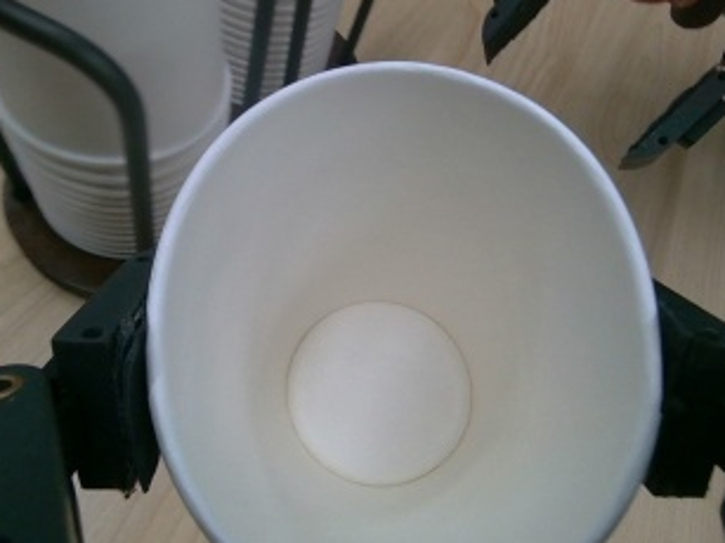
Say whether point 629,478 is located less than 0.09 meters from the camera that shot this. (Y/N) Y.
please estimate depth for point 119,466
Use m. About 0.067 meters.
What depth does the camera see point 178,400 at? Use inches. Approximately 2.7 inches.
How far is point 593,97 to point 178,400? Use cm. Roughly 35.9 centimeters.
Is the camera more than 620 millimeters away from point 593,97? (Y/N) N.
